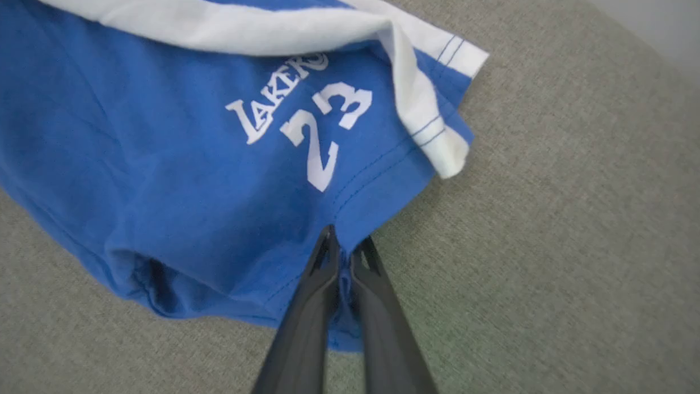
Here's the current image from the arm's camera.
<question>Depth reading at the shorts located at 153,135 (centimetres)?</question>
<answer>12.0cm</answer>
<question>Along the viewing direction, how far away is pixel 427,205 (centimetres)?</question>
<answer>13.0cm</answer>
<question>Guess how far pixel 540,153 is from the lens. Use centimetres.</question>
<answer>13.9cm</answer>
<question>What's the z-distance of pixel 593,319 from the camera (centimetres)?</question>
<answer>12.5cm</answer>
